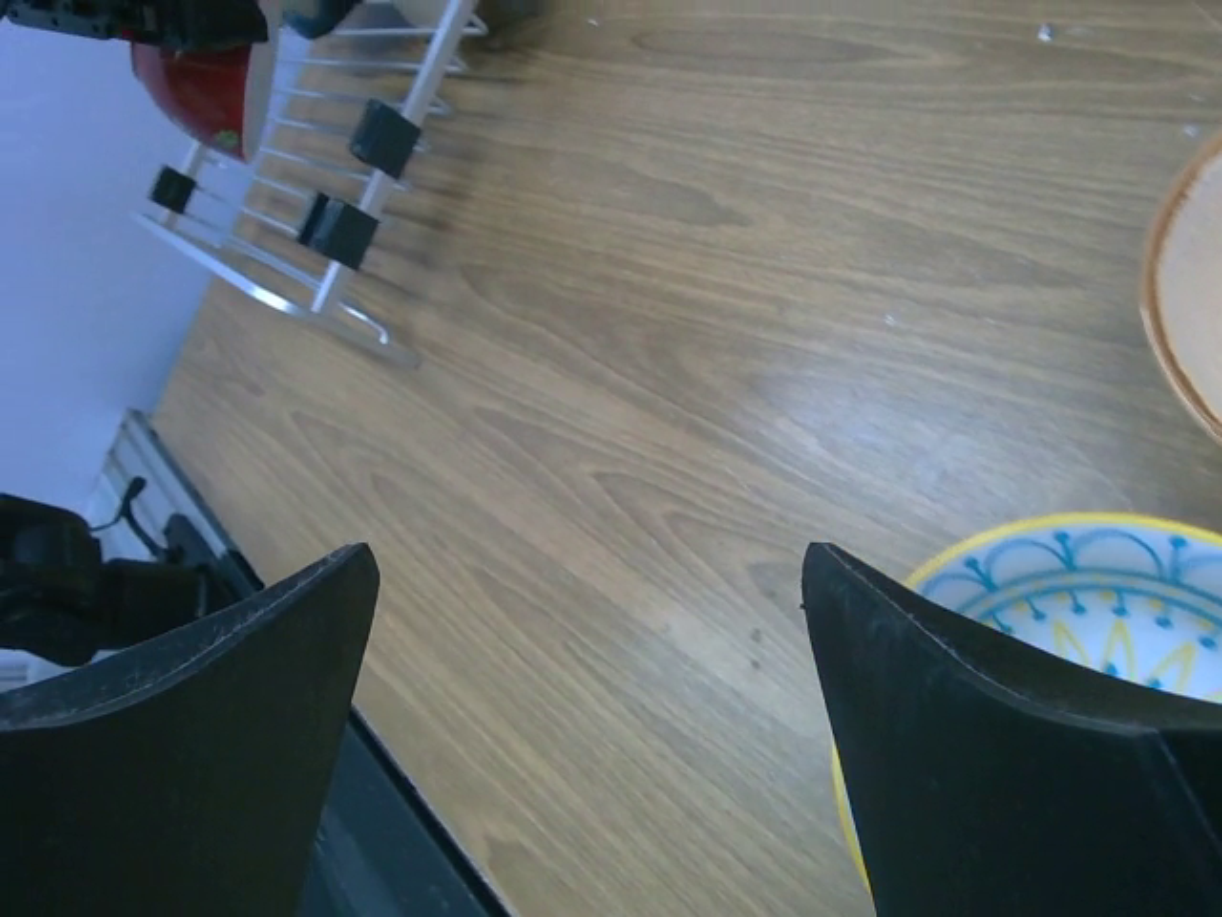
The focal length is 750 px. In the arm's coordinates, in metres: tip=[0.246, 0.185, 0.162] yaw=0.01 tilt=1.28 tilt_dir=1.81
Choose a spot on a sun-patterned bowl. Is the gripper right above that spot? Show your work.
Sun-patterned bowl: pixel (1110, 591)
Spot straight below the gripper: (854, 626)
Offset right in the picture ≈ 0.080 m
Offset up in the picture ≈ 0.000 m
Picture right, in the arm's axes = (cos(yaw), sin(yaw)) = (cos(0.01), sin(0.01)) = (1.000, 0.010)
Picture up, in the arm's axes = (-sin(yaw), cos(yaw)) = (-0.010, 1.000)
Move = offset right × picture right + offset up × picture up = 0.080 × (1.000, 0.010) + 0.000 × (-0.010, 1.000) = (0.080, 0.001) m
Goal = tip + move = (0.246, 0.185) + (0.080, 0.001) = (0.326, 0.186) m
Length of the move = √(0.080² + 0.001²) = 0.080 m
Lined up (within 0.02 m)? 0.080 ≥ 0.02, so no
